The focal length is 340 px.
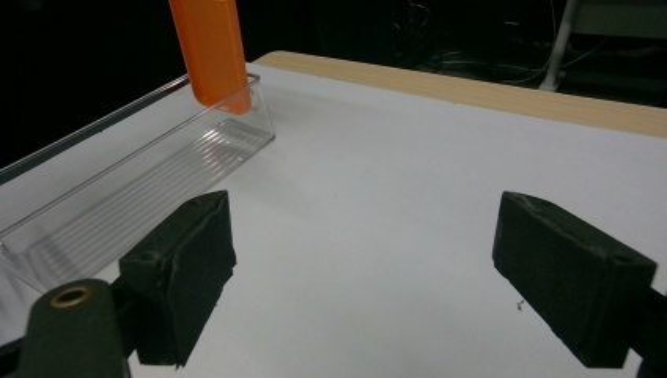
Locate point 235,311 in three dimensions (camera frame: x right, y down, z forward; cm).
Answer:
(-6.7, 8.4, 23.6)

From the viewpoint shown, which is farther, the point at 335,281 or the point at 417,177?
the point at 417,177

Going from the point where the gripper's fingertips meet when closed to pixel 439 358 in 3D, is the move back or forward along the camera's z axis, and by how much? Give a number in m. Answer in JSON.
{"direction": "forward", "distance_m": 0.081}

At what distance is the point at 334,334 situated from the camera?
0.213 m

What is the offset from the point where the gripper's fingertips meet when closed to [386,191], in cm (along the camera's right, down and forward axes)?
(3.8, -0.7, 18.6)

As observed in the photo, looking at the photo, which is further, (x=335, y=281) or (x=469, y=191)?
(x=469, y=191)

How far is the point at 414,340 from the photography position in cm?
20.3

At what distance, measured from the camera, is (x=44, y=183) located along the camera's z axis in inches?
15.45

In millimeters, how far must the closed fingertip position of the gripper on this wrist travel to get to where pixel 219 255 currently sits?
46

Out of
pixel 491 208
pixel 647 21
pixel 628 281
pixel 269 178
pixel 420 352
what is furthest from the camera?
pixel 647 21

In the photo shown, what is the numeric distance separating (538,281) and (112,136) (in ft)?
1.677

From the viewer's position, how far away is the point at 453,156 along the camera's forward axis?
1.043 ft

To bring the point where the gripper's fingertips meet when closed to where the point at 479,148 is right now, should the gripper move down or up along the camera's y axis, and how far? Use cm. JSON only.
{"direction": "up", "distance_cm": 4.6}

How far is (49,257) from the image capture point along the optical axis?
302 millimetres

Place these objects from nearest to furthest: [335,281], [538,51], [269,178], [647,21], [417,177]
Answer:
[335,281]
[417,177]
[269,178]
[647,21]
[538,51]

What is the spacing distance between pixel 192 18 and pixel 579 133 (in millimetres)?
369

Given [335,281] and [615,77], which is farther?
[615,77]

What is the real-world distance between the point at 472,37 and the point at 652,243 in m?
1.792

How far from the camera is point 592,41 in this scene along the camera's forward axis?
1.511 m

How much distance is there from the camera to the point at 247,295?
24.4 cm

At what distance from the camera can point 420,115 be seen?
376 mm

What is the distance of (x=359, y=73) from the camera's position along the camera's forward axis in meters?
0.520

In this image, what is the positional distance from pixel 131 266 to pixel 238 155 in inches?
12.64

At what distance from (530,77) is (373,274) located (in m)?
1.701

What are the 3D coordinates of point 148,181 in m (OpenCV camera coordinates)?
(-0.196, -0.008, 0.364)

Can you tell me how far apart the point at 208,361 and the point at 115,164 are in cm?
16.5

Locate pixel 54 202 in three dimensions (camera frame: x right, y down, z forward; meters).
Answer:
(-0.198, 0.009, 0.242)
